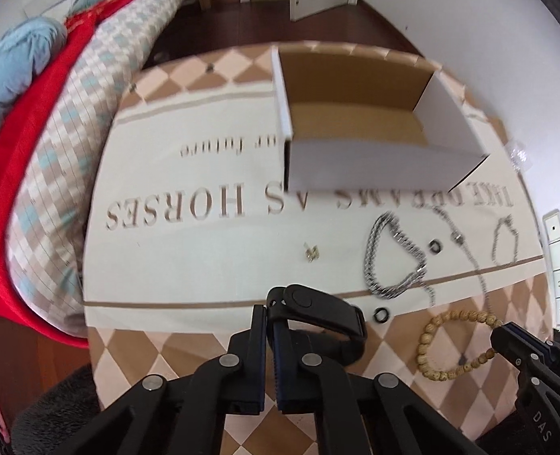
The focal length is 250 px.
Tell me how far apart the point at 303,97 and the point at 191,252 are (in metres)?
0.199

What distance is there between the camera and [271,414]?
15.1 centimetres

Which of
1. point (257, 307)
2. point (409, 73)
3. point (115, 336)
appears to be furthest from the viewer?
point (409, 73)

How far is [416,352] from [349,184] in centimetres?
15.8

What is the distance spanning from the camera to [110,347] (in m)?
0.164

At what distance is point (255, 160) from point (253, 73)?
0.485 ft

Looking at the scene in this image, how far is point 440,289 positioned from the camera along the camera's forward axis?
0.609 feet

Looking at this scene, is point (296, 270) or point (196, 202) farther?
point (196, 202)

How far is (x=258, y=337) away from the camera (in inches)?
3.61

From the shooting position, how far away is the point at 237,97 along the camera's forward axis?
0.258m

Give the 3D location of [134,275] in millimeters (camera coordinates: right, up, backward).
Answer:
(-128, -40, -188)

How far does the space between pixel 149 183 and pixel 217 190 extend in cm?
7.4

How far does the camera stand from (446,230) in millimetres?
205

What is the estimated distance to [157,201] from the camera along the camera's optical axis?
8.35 inches

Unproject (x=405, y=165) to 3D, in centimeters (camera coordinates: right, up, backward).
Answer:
(10.1, 5.1, -17.6)

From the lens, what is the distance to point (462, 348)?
16.6 centimetres

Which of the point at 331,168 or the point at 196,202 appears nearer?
the point at 331,168

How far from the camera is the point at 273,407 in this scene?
15.3cm

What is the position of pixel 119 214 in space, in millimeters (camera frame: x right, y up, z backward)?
(-159, 16, -208)

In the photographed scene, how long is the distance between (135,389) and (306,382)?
0.056 meters

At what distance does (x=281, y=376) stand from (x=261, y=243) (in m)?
0.134

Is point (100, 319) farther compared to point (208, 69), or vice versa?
point (208, 69)

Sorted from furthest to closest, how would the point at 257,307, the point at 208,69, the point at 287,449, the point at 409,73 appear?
the point at 208,69, the point at 409,73, the point at 287,449, the point at 257,307
